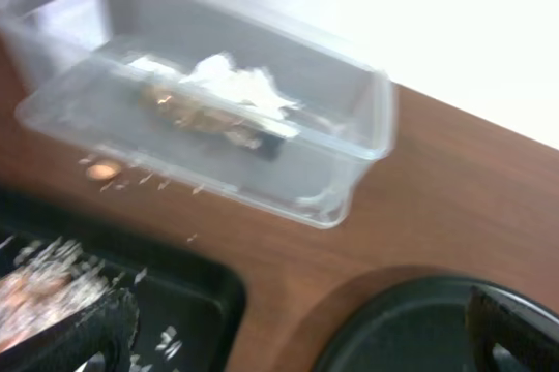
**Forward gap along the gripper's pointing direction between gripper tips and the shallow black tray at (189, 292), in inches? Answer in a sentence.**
Projected onto the approach axis, the distance from the fingertips to the shallow black tray at (189, 292) comes to 4.8 in.

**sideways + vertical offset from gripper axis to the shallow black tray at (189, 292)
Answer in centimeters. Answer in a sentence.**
The sideways and vertical offset from the gripper's axis to the shallow black tray at (189, 292) is 8.6 cm to the left and 11.1 cm down.

